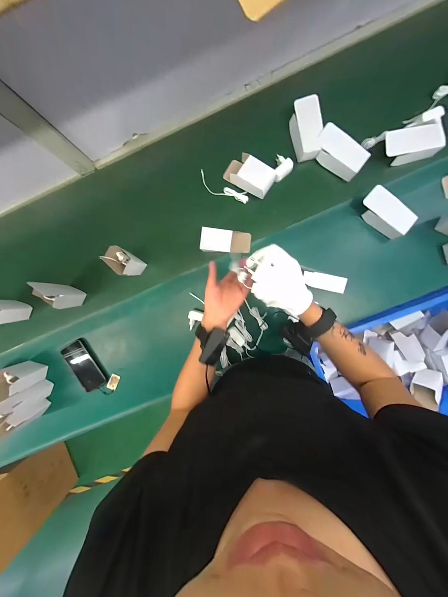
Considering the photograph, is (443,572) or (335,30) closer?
(443,572)

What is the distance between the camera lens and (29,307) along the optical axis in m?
0.684

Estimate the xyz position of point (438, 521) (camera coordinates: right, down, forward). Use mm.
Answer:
(148, 155, 141)

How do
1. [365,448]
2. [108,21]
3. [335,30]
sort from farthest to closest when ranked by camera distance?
[335,30] → [108,21] → [365,448]

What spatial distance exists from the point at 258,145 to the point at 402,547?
2.993 ft

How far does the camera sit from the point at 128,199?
666mm

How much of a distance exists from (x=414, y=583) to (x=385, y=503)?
36mm

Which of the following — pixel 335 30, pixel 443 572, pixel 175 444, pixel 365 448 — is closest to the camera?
pixel 443 572

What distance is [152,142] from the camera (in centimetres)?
64.3

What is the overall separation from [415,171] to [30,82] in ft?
3.266

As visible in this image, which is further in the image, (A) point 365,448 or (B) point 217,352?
(B) point 217,352

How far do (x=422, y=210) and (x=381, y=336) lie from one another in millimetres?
463

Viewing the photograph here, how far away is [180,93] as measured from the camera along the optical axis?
0.625m

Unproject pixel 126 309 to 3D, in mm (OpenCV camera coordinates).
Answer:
(-304, 36, 637)

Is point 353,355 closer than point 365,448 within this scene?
No

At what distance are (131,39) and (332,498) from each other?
915 millimetres

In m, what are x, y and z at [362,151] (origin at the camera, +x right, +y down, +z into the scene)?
(0.376, -0.399, 0.552)

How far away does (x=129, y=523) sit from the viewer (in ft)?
0.601

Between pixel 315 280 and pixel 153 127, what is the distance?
69.3cm

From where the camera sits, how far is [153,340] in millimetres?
677

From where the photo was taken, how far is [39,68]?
16.52 inches

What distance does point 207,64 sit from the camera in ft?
1.946

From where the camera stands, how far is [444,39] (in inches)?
23.57
